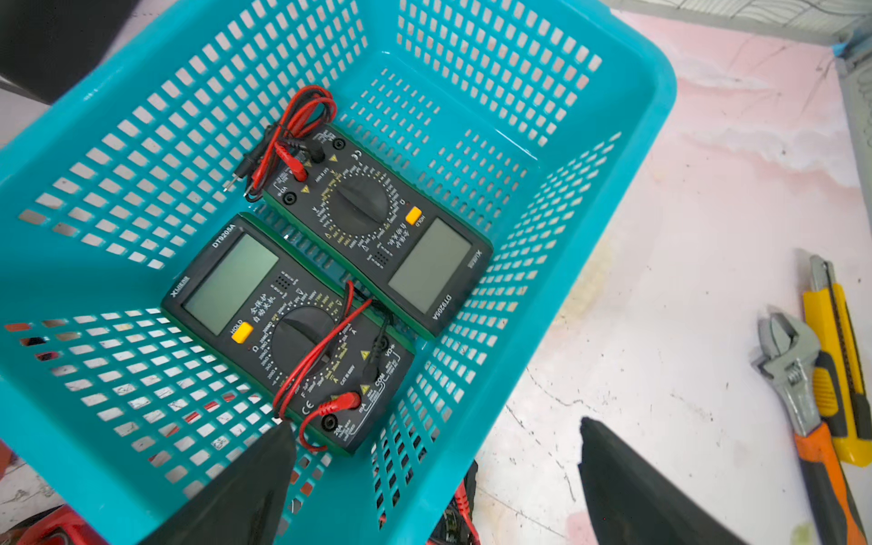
Take the green multimeter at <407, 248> as the reference point: in the frame, is the basket at <510, 101> up or down from it?
1) up
2) down
1) up
are your jaws left of the green multimeter?
1) Yes
2) No
2) No
Should the robot move its gripper left or right to line up with the basket at <510, 101>?
1) left
2) right
2) right
Can you tell me whether moving the gripper 10 cm forward would leave its fingertips short of the green multimeter?
1) Yes
2) No
1) Yes
